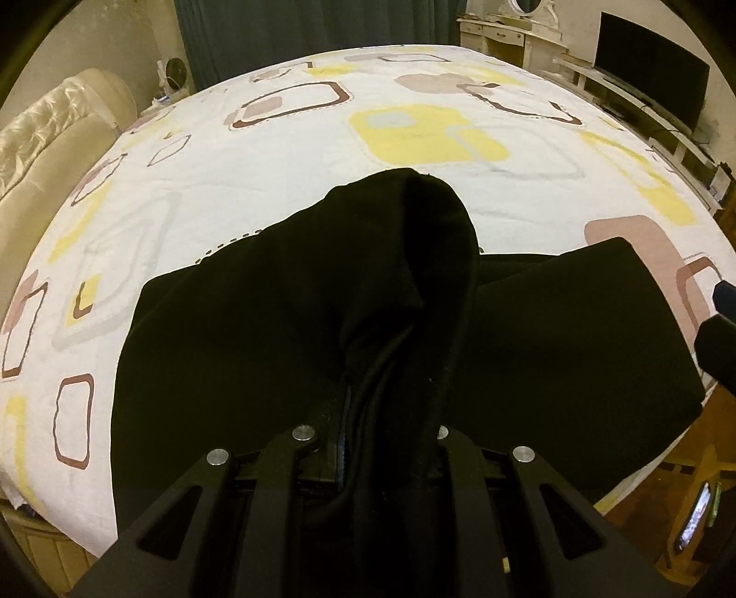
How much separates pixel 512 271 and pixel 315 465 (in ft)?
0.526

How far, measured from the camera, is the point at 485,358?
128 mm

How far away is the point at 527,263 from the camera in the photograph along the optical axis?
0.567 ft

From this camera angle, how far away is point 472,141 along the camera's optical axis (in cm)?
29.5

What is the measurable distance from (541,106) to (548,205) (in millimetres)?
401

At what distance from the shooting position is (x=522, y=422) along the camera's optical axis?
109mm

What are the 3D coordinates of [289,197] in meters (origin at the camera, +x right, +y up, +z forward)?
(-0.079, 0.107, 0.252)

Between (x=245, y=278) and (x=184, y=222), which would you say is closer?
(x=245, y=278)

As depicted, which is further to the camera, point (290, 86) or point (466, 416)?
point (290, 86)

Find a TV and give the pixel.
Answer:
(653, 60)

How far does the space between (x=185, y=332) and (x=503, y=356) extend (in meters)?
0.170

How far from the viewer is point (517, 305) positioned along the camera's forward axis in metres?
0.137

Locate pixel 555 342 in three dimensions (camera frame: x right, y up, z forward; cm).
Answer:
(9.7, -1.8, 12.4)

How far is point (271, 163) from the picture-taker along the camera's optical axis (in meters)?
0.297

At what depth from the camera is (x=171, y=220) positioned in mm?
264

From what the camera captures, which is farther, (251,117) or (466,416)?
(251,117)

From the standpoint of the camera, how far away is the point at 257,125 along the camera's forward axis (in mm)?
387

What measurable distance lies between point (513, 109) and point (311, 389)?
1.809 ft
